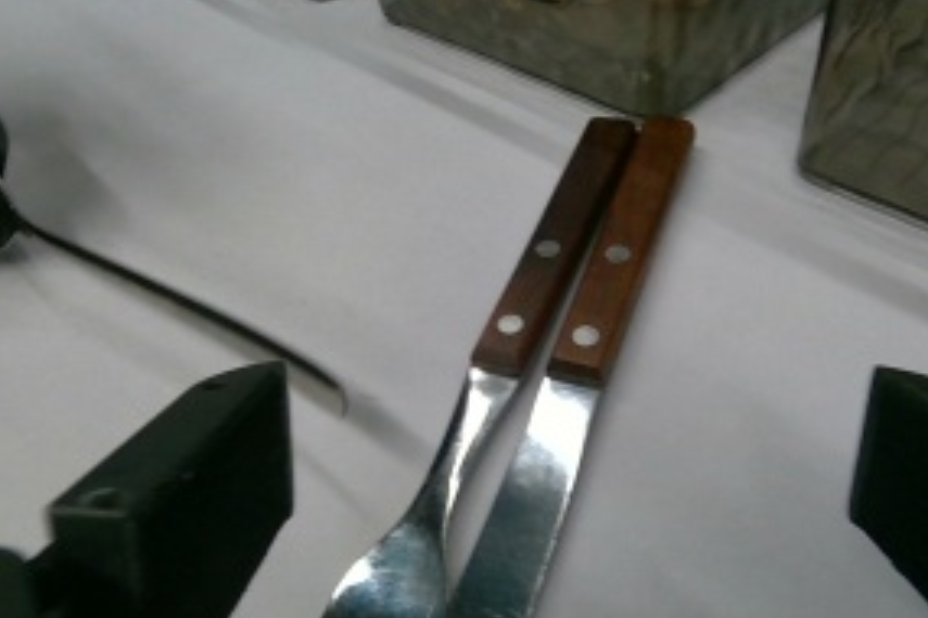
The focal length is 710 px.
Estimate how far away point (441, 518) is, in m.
0.144
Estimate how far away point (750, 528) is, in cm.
13.6
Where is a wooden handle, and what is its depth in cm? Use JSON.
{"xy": [519, 323], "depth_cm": 16.5}
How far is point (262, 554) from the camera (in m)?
0.083
